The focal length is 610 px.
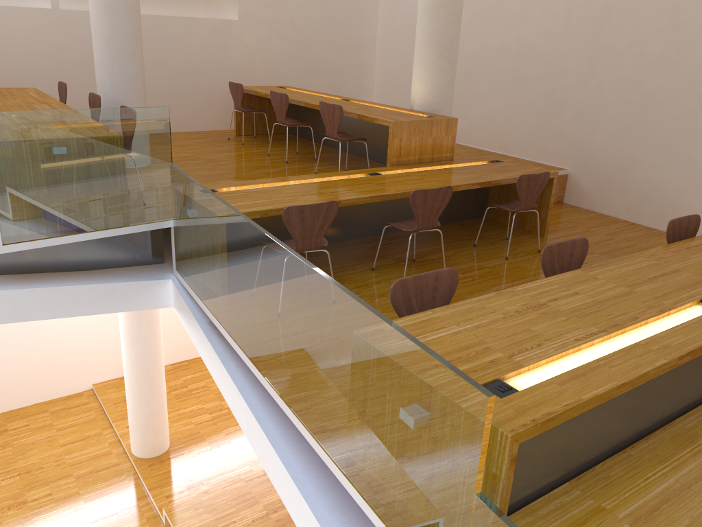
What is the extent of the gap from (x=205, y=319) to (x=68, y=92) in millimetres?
4416

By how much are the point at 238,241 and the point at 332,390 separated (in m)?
1.08

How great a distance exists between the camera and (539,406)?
1.88m

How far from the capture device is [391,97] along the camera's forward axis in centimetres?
901

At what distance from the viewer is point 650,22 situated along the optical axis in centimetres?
573

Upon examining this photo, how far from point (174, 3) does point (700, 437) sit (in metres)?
7.36

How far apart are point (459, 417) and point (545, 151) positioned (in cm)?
581

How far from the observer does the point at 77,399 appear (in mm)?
8000

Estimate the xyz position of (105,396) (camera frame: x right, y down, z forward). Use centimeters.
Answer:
(-322, 174, 797)

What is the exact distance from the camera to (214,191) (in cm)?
418

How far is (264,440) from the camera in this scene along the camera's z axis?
10.1 feet

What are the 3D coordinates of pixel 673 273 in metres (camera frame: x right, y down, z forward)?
(1.62, 0.05, 3.06)

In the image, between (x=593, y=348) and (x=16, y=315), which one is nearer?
(x=593, y=348)

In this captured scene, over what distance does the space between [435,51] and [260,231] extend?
367 centimetres

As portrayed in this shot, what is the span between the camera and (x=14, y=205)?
360 cm

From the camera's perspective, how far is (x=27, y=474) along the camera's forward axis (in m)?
6.63

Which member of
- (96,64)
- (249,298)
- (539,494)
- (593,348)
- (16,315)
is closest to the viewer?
(539,494)

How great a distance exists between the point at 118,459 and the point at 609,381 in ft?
20.7

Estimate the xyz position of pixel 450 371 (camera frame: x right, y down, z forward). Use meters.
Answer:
(0.28, 0.31, 1.74)

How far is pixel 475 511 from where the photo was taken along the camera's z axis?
67.8 inches

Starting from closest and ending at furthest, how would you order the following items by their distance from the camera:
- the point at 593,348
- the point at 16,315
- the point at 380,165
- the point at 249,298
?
the point at 593,348
the point at 249,298
the point at 16,315
the point at 380,165

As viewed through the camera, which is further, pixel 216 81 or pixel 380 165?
pixel 216 81

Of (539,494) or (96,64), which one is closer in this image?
(539,494)
